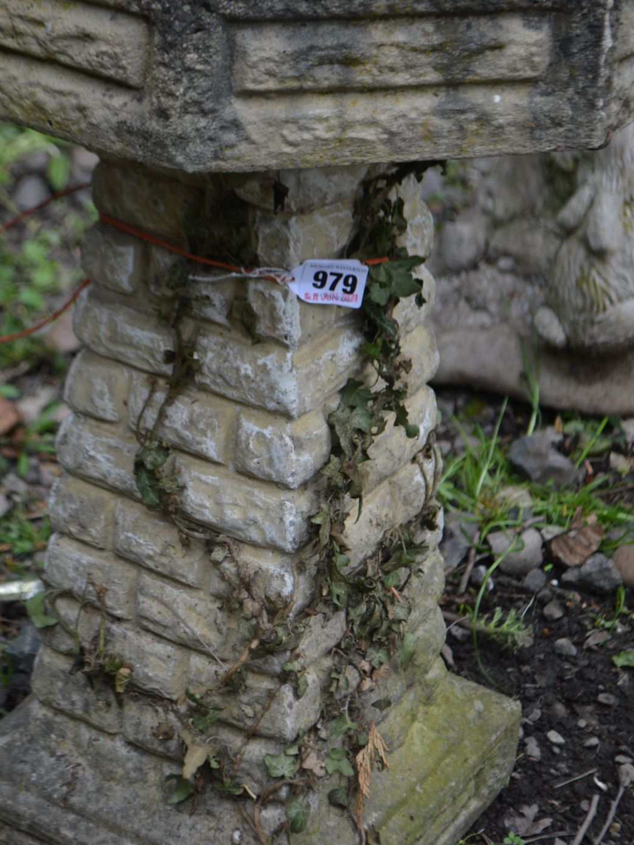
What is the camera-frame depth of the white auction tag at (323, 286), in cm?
193.1
